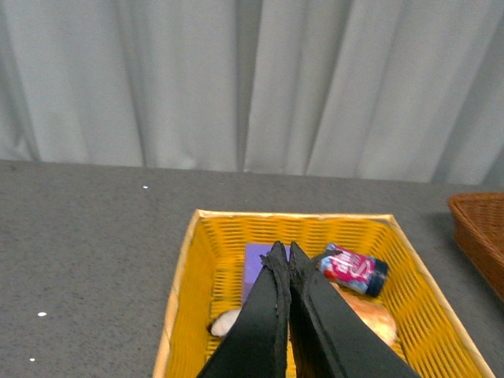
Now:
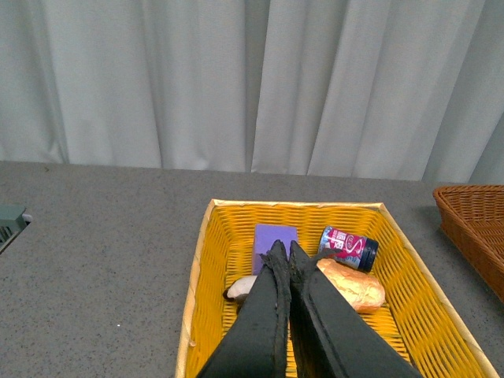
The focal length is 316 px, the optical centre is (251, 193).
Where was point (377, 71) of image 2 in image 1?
[388, 60]
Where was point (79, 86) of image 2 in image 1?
[44, 74]
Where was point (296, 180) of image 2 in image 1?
[293, 182]
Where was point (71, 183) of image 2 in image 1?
[40, 186]
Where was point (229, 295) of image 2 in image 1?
[213, 333]
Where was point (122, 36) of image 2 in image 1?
[92, 16]
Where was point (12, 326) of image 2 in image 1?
out of view
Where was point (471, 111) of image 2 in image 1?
[490, 107]
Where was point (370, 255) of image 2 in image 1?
[379, 280]
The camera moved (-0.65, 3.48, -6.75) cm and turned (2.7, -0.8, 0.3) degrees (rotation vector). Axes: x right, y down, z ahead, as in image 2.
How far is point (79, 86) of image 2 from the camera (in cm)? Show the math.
Match in image 1: (44, 74)
Lens distortion: small
Corrected for the turn = (44, 74) rotated by (-2.7, 0.8, -0.3) degrees = (53, 93)
Shift in x = 53 - 79 = -26 px
Pixels from centre = 53 - 251 = -198 px
Depth = (focal length * move right - pixels from centre * move ahead) / shift = (316 * (-0.65) - (-198) * (-6.75)) / (-26) = (-205.4 - 1336.5) / (-26) = -1541.9 / (-26) = 59.3 cm
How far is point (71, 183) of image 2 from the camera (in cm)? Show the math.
Match in image 1: (40, 186)
Lens distortion: small
Corrected for the turn = (40, 186) rotated by (-2.7, 0.8, -0.3) degrees = (46, 202)
Shift in x = 46 - 71 = -25 px
Pixels from centre = 46 - 251 = -205 px
Depth = (focal length * move right - pixels from centre * move ahead) / shift = (316 * (-0.65) - (-205) * (-6.75)) / (-25) = (-205.4 - 1383.75) / (-25) = -1589.15 / (-25) = 63.6 cm
